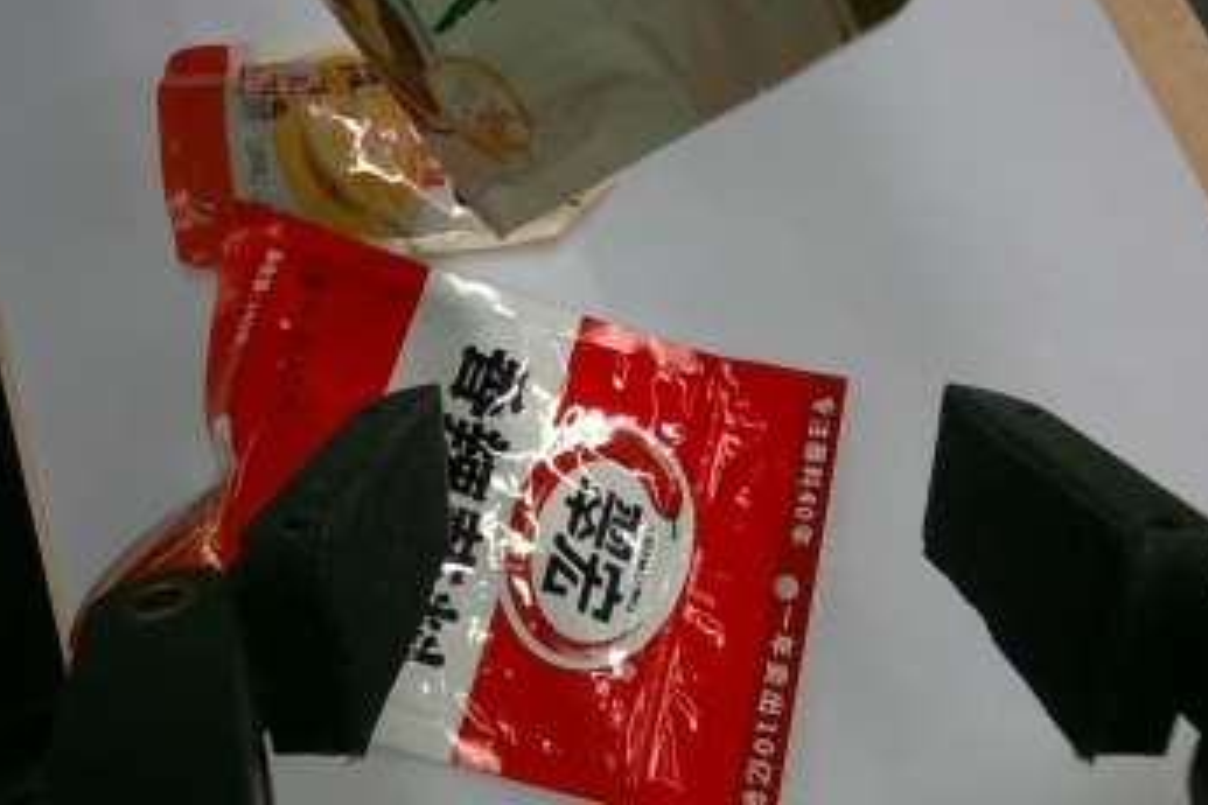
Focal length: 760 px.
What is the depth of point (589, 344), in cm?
28.2
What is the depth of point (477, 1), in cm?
14.8
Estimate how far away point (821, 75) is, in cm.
33.9
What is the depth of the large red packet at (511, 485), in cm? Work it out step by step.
Physical size ≈ 15.5 cm
Opposite edges: (432, 758), (563, 311)
Size in the image = √((563 − 432)² + (758 − 311)²) = 466 px
Distance from the camera = focal length × physical size / size in the image = 760 × 15.5 / 466 = 25.3 cm
